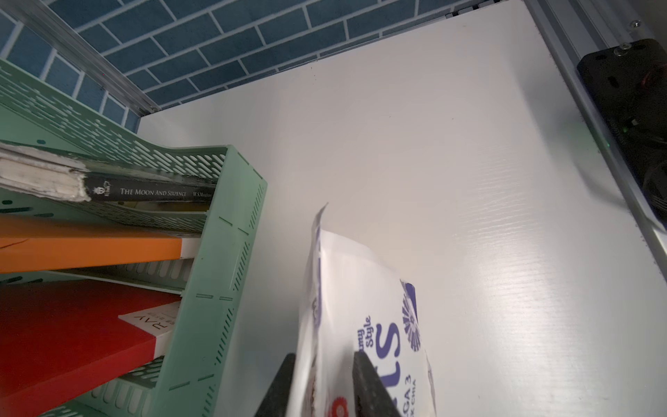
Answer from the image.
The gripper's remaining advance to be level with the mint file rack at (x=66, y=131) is 23.4 cm.
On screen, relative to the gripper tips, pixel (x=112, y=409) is lower.
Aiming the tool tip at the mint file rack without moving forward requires 30.9 cm left and 5.5 cm up.
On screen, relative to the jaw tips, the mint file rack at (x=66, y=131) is higher.
